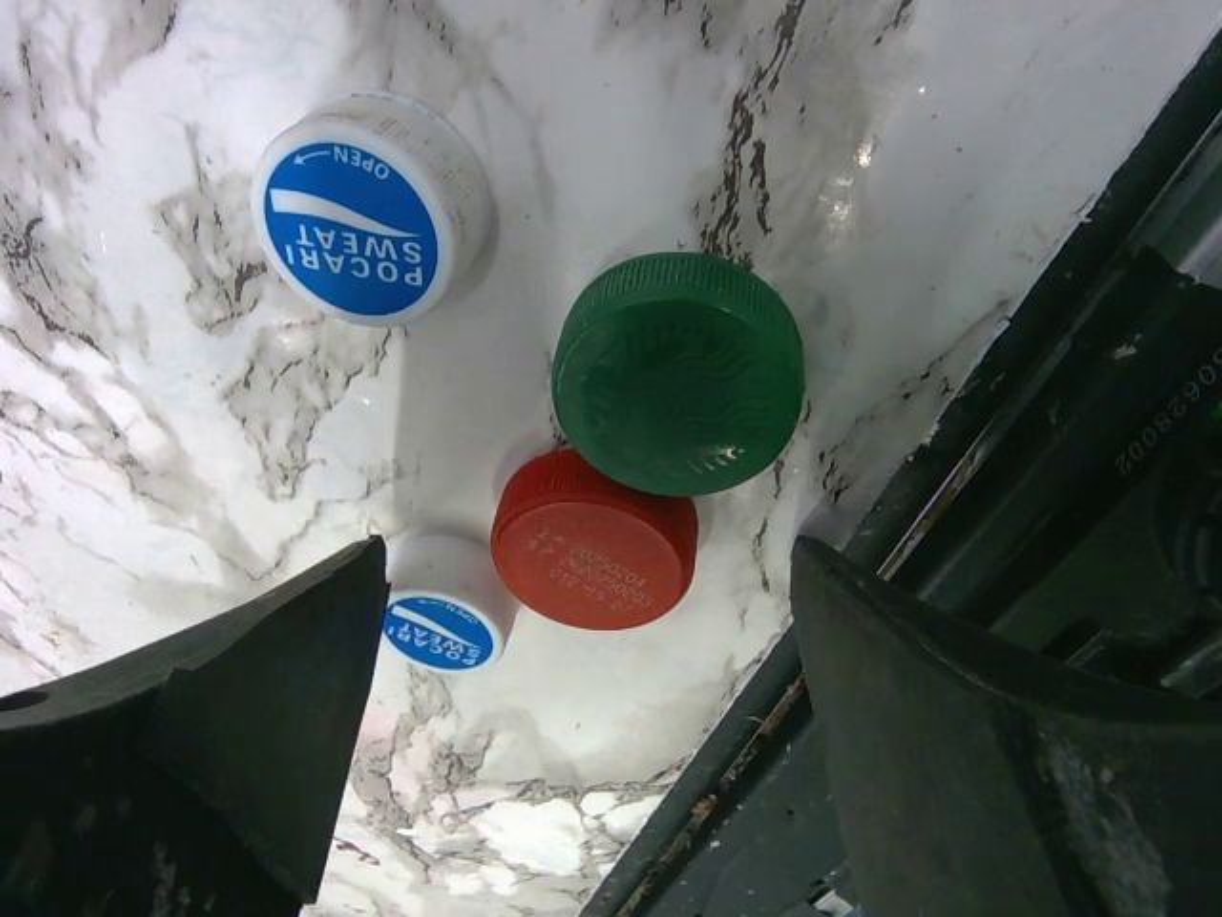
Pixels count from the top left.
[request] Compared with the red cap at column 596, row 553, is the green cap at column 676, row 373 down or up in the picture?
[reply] Up.
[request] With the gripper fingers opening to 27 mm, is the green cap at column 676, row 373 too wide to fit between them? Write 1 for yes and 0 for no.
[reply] 1
